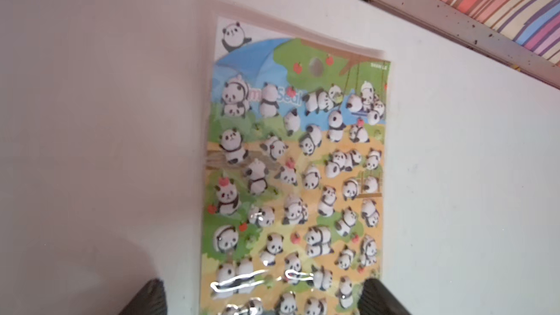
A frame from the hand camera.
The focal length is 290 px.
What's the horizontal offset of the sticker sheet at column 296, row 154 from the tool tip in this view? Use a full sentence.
With respect to the gripper tips, the lateral displacement of the sticker sheet is 1.5 centimeters right.
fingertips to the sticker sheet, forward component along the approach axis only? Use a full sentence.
The approach-axis offset between the TCP and the sticker sheet is 4.6 centimeters.
